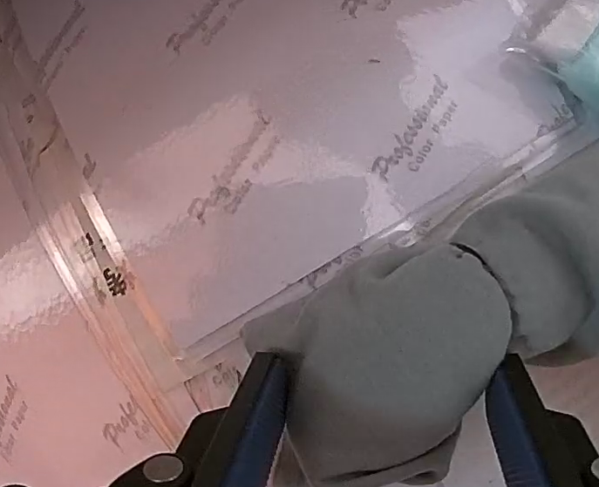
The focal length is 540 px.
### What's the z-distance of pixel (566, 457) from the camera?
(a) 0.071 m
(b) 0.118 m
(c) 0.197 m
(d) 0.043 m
(a)

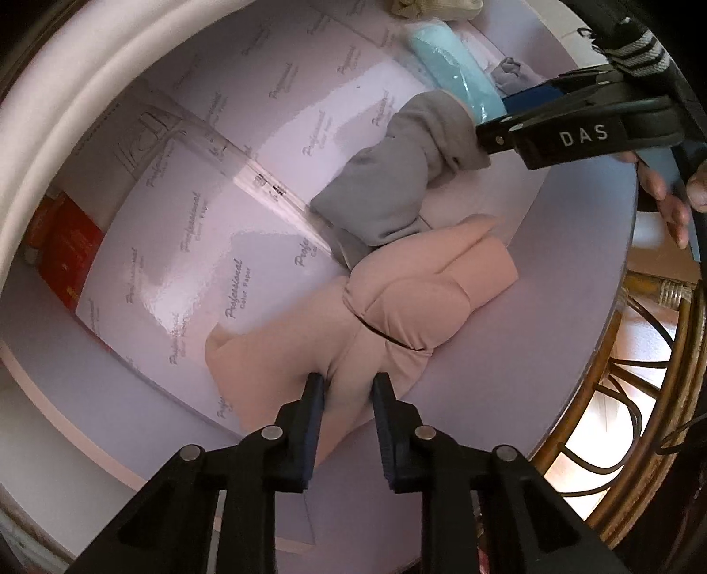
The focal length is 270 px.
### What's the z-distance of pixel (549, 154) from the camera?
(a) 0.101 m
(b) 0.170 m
(a)

